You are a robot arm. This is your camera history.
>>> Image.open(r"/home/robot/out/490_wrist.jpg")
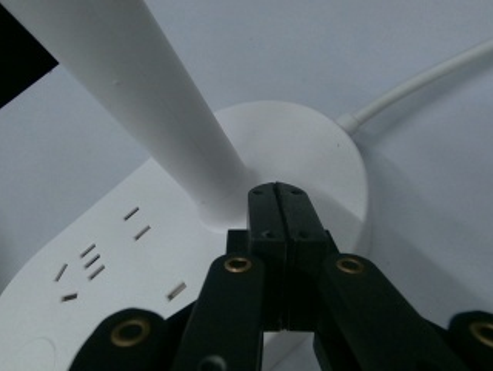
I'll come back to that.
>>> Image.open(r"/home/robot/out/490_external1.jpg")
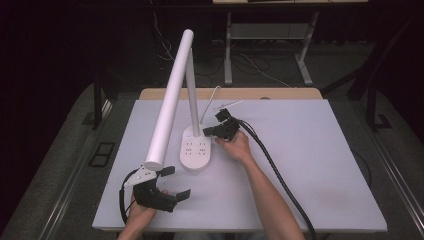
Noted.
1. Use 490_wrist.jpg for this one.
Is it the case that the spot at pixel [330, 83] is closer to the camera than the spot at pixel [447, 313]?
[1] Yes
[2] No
2
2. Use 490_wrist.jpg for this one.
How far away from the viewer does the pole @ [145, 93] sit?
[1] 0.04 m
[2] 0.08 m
2
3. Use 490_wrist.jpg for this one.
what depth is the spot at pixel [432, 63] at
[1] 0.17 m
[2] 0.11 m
1
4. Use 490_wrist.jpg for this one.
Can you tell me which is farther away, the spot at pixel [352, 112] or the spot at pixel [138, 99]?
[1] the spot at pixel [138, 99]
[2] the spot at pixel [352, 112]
2
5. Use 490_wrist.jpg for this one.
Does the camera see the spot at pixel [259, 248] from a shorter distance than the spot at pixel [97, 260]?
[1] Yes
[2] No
1
